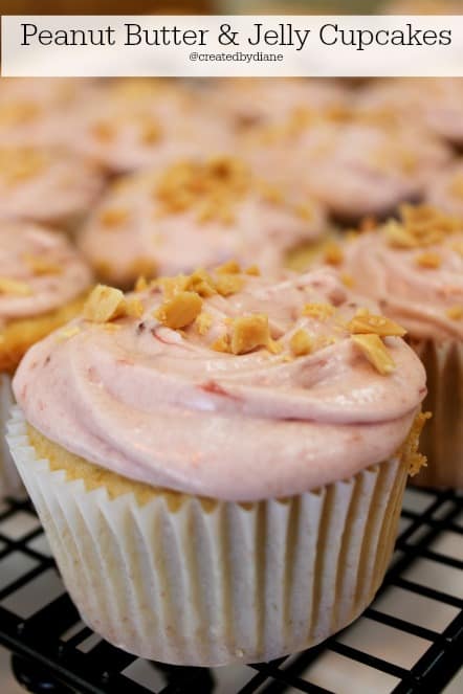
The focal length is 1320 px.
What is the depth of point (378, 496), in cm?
22.4
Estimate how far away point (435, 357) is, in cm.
26.5
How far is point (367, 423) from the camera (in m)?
0.210
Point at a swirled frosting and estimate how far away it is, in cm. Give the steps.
Position in the image: (224, 387)
Endpoints: (14, 381), (422, 390)
Apparent span = √((422 - 14)² + (390 - 381)²) = 408 px
Physical span ≈ 6.6 cm
Distance from the camera = focal length · physical span / apparent span = 1320 · 6.6 / 408 = 21.4 cm
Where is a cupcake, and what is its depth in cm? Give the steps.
Position in the image: (219, 461)
Endpoints: (62, 571), (401, 332)
Apparent span = √((401 - 62)² + (571 - 332)²) = 415 px
Physical span ≈ 6.9 cm
Distance from the camera = focal length · physical span / apparent span = 1320 · 6.9 / 415 = 21.9 cm
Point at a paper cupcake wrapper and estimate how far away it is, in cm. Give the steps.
Position in the image: (216, 562)
Endpoints: (52, 550), (382, 568)
Apparent span = √((382 - 52)² + (568 - 550)²) = 330 px
Physical span ≈ 5.6 cm
Distance from the camera = focal length · physical span / apparent span = 1320 · 5.6 / 330 = 22.4 cm
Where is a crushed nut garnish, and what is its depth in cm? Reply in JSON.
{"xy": [374, 326], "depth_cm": 22.6}
